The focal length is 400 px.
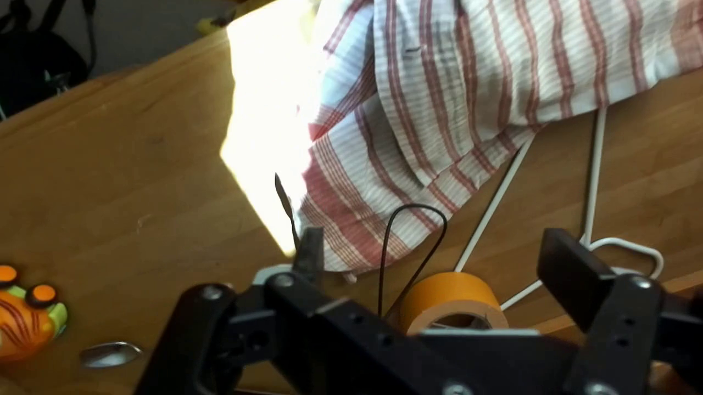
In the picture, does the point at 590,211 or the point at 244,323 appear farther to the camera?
the point at 590,211

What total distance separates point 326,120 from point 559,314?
0.39 meters

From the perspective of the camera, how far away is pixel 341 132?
0.35m

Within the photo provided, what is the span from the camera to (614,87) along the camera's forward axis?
0.33m

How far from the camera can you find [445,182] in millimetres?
401

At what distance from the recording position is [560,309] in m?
0.51

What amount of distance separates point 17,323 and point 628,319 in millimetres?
565

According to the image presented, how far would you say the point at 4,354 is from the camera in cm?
44.8

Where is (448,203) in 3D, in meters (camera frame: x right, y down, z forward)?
(0.097, 0.004, 0.414)

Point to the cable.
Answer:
(383,253)

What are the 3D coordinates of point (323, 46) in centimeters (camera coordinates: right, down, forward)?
(-2.5, -12.4, 32.8)

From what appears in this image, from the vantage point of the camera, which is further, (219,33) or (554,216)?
(554,216)

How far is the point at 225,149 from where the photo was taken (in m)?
0.40

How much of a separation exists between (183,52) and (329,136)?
153 millimetres

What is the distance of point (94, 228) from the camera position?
0.44 metres

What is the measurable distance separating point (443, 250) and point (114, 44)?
1104 mm

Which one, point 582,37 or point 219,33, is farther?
point 219,33

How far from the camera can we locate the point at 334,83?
1.094 ft
